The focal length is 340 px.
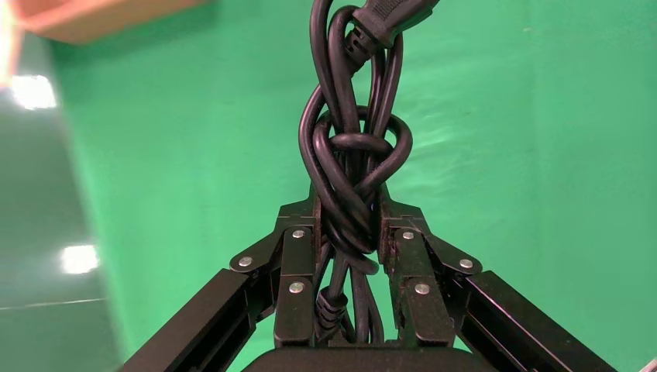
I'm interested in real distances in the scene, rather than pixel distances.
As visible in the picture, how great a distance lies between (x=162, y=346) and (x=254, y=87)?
0.977ft

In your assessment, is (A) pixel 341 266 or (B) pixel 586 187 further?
(B) pixel 586 187

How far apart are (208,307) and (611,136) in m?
0.38

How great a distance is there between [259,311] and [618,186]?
36.3cm

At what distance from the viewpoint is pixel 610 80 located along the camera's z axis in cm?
30.0

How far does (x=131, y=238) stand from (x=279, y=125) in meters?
0.22

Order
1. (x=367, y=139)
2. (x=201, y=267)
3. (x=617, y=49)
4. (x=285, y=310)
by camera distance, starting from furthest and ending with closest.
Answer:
(x=201, y=267) > (x=617, y=49) > (x=367, y=139) > (x=285, y=310)

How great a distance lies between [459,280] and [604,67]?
1.026 feet

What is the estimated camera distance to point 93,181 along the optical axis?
380mm

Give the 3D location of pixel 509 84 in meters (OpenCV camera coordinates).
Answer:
(0.167, -0.098, 0.311)

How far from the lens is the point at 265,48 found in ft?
1.08

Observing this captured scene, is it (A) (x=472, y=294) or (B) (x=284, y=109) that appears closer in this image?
(A) (x=472, y=294)

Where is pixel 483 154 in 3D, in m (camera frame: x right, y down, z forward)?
(0.149, -0.034, 0.325)

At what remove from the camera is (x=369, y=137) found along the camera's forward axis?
5.43 inches

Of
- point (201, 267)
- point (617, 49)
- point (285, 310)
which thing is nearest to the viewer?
point (285, 310)

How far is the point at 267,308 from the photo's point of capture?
0.12 meters

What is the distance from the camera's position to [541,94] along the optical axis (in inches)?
12.17

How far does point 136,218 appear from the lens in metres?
0.38

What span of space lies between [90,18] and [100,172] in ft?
0.53

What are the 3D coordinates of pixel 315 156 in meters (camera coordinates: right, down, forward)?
(-0.006, -0.014, 0.140)

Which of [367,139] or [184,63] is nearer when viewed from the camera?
[367,139]

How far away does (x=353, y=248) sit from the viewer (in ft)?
0.49

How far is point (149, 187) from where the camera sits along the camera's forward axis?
37.3 centimetres
